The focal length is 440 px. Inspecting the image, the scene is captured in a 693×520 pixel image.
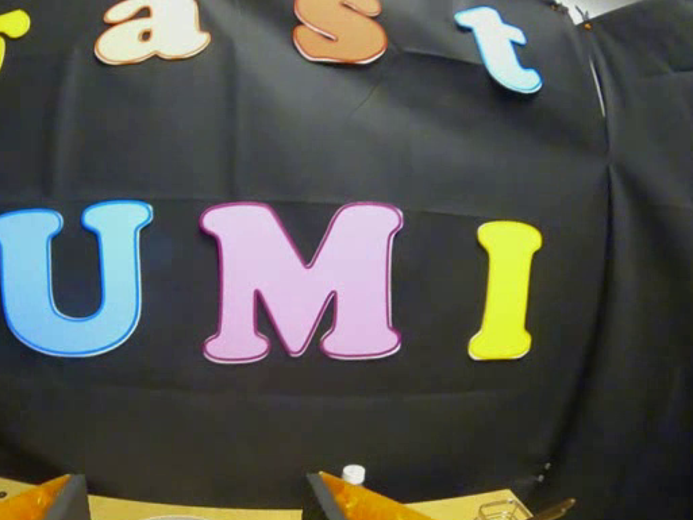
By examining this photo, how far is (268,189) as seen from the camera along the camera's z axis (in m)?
0.767

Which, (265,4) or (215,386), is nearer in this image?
(215,386)

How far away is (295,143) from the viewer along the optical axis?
0.786 metres

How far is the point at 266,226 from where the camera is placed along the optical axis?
2.481ft

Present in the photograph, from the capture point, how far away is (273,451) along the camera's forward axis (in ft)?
2.421

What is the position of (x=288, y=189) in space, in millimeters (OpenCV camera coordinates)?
(-98, -143, 775)

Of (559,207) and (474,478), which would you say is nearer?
(474,478)

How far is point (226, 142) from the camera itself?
75.9 centimetres

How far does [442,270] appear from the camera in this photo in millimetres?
828

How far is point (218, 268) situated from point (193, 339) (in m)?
0.150

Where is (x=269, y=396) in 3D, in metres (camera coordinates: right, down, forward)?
(-0.128, 0.276, 0.742)

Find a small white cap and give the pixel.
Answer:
(354, 473)

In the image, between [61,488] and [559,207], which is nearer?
[61,488]

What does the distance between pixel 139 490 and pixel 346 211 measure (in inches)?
28.76

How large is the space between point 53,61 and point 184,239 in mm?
553

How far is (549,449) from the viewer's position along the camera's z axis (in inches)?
34.71

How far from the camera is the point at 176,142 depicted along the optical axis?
740 millimetres

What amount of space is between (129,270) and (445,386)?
0.640m
